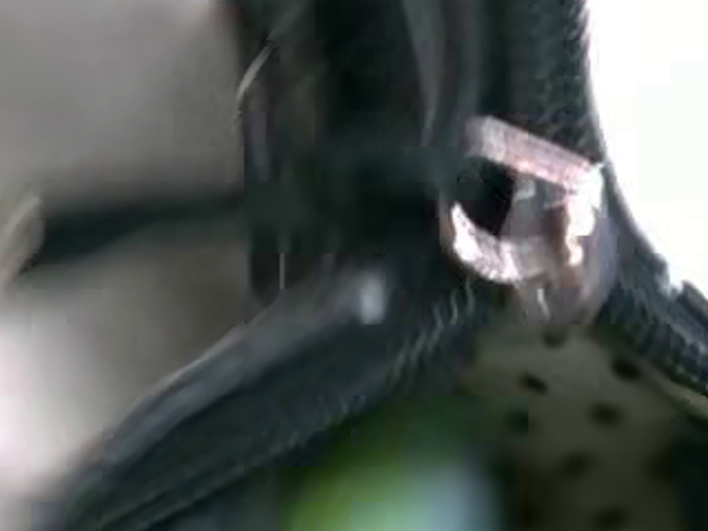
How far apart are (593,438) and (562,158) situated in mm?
29

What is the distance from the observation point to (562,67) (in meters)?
0.067

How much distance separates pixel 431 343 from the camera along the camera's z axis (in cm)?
6.8

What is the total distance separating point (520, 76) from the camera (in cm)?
6.7

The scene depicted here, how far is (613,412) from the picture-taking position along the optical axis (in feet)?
0.261

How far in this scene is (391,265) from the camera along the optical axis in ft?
0.228

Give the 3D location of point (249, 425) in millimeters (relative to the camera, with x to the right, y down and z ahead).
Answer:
(-8, 12, 65)

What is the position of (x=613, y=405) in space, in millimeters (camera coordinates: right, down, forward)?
(24, 13, 79)

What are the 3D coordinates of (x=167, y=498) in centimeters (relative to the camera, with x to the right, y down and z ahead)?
(-1.4, 1.7, 6.3)

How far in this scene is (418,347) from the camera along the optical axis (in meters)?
0.068

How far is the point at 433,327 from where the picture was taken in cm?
6.8

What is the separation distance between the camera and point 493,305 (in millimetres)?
70

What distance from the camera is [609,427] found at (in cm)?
8.1
